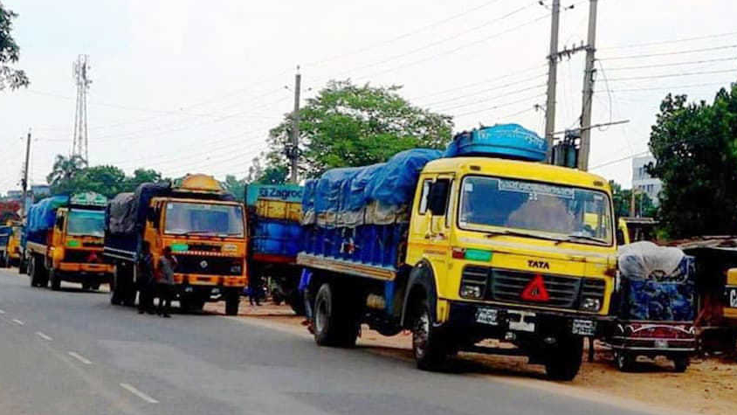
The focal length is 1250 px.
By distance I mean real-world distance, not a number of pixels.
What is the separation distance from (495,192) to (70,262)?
91.1ft

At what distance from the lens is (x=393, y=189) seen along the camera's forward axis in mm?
19619

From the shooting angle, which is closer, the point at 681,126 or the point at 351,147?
the point at 681,126

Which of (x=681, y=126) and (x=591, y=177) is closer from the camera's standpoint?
(x=591, y=177)

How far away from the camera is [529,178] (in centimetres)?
1767

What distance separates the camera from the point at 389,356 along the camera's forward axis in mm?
21243

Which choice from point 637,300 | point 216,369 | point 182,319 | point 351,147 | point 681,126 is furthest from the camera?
point 351,147

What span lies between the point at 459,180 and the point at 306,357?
4224 millimetres

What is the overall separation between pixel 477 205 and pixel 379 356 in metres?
4.63

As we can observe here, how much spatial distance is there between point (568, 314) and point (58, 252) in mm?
28722

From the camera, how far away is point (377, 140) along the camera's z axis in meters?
73.7

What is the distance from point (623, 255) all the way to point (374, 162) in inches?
2020

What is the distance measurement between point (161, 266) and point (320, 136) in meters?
45.5

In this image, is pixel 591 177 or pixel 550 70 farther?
pixel 550 70

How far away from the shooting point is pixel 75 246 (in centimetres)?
4248

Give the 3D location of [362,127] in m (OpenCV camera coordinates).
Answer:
(-0.34, -4.80, 75.56)

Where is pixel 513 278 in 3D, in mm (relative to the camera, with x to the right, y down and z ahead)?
(1981, 970, 17152)

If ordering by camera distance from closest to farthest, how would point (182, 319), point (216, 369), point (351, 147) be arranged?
point (216, 369), point (182, 319), point (351, 147)

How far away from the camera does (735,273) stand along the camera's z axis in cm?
2398

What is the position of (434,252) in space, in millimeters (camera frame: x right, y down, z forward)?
(931, 641, 17661)

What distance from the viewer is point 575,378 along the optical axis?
1930cm

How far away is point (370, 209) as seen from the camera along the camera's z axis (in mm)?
20612

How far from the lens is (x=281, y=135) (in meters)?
79.8
